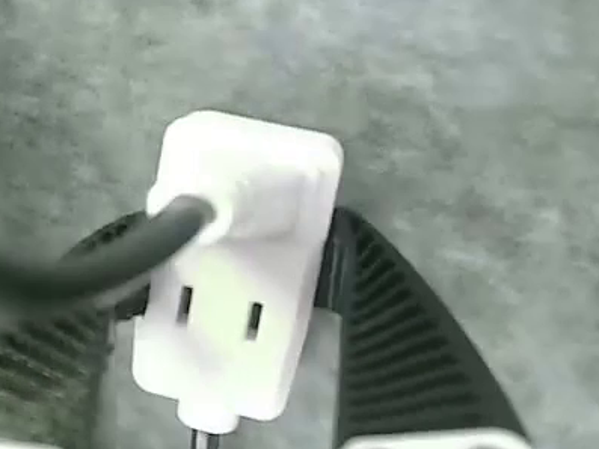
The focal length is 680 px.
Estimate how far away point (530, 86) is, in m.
0.124
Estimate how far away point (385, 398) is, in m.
0.083
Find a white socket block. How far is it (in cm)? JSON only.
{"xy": [243, 174], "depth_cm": 10.8}
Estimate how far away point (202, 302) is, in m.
0.117
